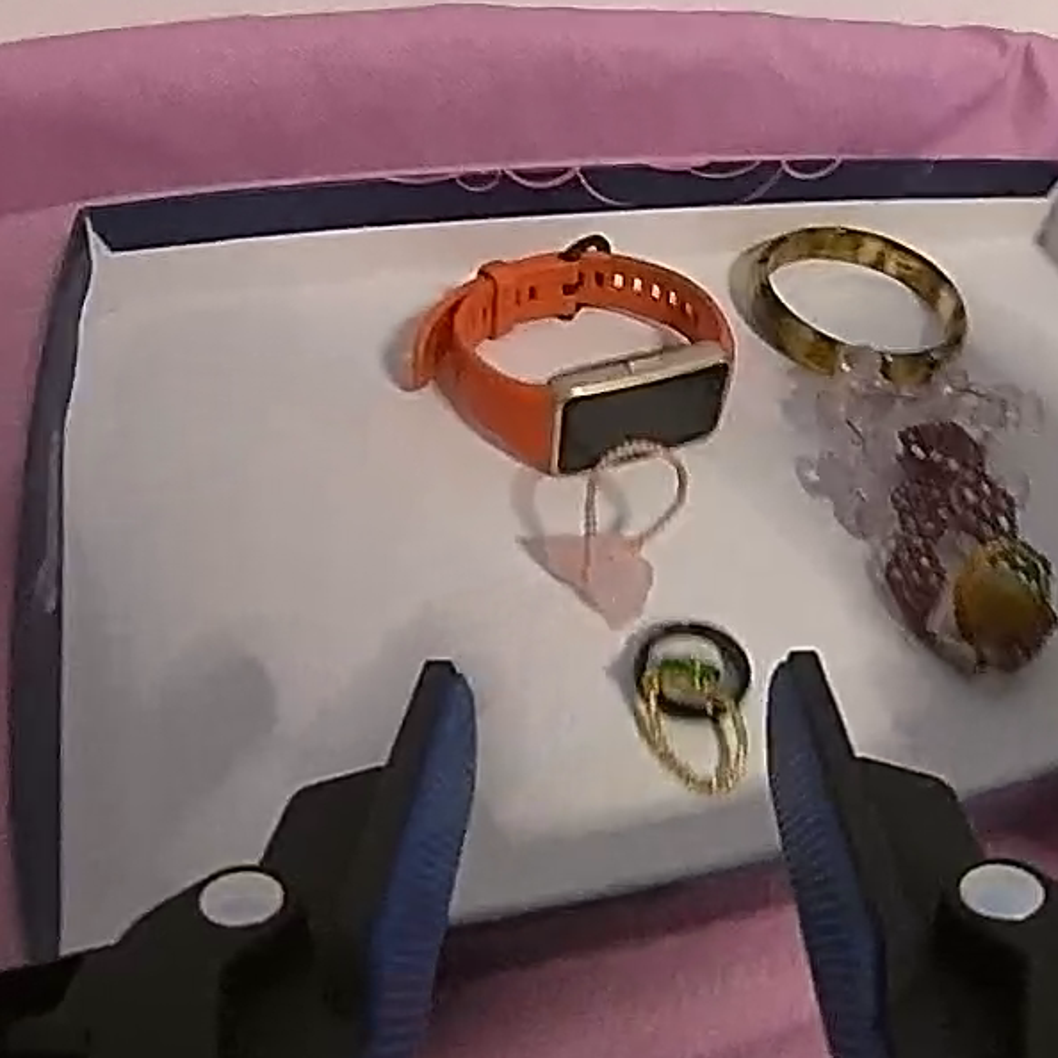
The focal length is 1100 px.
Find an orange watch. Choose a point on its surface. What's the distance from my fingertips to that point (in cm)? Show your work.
Where the fingertips would meet: at (615, 697), depth ~ 13.1 cm
Orange watch: at (561, 424), depth ~ 22.6 cm
Forward = object depth - fingertip depth = 22.6 - 13.1 = 9.5 cm
Right of the fingertips ~ -1.1 cm
Down from the fingertips ~ -3.2 cm
Distance = sqrt(forward**2 + right**2 + down**2) = sqrt(9.5**2 + (-1.1)**2 + (-3.2)**2) = 10.1 cm
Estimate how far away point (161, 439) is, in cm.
22.7
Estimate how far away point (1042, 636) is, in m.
0.210
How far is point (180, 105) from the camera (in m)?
0.299
